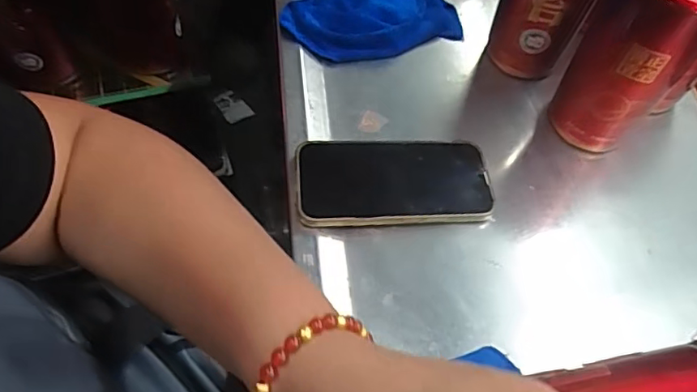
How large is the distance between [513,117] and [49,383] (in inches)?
16.31

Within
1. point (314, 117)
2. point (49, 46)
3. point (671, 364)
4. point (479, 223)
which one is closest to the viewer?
point (671, 364)

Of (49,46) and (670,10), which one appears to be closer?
(670,10)

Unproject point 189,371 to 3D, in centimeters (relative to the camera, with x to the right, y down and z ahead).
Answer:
(-11.5, 12.7, 40.3)

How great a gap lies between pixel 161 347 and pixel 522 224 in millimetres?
289

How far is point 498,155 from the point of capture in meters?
0.481

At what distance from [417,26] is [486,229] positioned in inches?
8.91

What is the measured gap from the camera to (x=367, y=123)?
18.87 inches

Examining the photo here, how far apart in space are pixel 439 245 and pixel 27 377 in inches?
11.05

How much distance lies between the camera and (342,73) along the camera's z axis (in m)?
0.508

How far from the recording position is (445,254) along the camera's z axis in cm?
41.6

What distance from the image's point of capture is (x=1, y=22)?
1.837ft

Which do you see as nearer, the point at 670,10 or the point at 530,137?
the point at 670,10

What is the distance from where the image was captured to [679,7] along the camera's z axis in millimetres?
342

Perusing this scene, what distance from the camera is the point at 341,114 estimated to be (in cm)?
48.4

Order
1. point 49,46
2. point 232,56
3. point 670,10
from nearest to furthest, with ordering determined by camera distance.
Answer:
point 670,10
point 49,46
point 232,56

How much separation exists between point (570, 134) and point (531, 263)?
134mm

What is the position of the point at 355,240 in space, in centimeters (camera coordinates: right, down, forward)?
(0.6, 3.5, 42.2)

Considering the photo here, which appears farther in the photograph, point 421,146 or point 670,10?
point 421,146

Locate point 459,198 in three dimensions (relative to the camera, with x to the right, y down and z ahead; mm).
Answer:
(89, 2, 421)

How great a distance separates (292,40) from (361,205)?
0.198 meters

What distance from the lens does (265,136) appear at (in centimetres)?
133.7

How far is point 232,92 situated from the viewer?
129.6 centimetres
